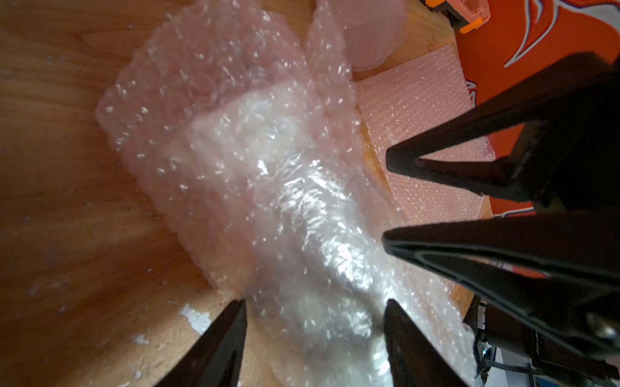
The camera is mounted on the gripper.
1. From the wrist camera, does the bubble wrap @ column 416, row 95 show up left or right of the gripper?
Right.
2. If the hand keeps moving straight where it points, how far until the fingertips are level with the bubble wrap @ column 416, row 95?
11.4 inches.
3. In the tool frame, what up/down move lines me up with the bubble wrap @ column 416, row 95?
Up 2.2 inches.
